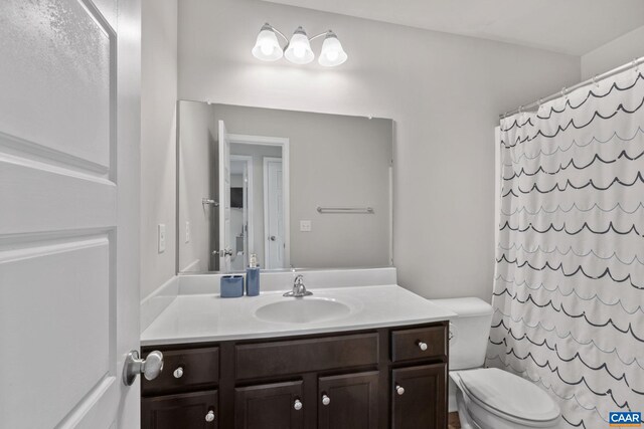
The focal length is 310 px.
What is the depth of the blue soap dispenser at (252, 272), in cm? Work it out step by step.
Edges: (252, 253), (252, 296)
Real size ≈ 21.4 cm
Size in the image = 296 - 253 = 43 px
Distance from the camera = focal length · real size / size in the image = 310 · 21.4 / 43 = 154.3 cm
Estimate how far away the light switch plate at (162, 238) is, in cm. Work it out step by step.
Edges: (161, 223), (161, 253)
Real size ≈ 12.3 cm
Size in the image = 253 - 223 = 30 px
Distance from the camera = focal length · real size / size in the image = 310 · 12.3 / 30 = 127.1 cm
